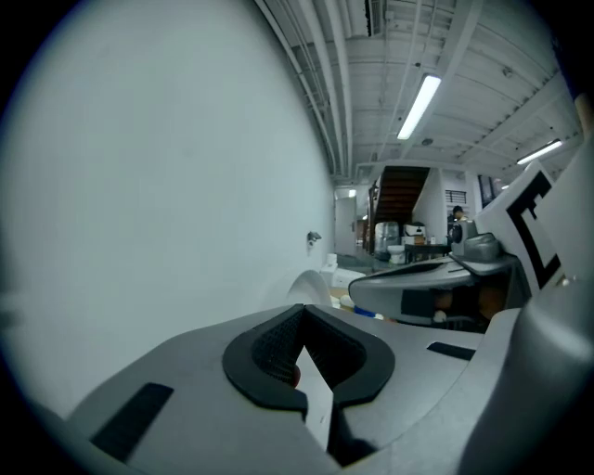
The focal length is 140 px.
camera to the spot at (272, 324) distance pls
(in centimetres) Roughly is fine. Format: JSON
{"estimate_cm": 7}
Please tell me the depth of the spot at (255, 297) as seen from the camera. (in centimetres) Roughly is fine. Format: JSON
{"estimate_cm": 60}
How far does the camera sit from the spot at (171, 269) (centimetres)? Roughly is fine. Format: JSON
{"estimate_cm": 26}
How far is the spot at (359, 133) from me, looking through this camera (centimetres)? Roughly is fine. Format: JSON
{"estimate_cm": 204}
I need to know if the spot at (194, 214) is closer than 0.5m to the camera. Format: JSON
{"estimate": true}
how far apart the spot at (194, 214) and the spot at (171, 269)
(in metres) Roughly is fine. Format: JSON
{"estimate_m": 0.15}
